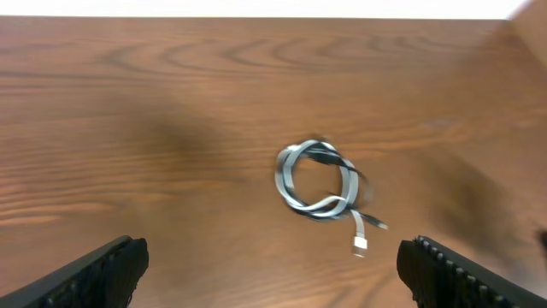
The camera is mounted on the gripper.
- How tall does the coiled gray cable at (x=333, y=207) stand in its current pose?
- 2.2 cm
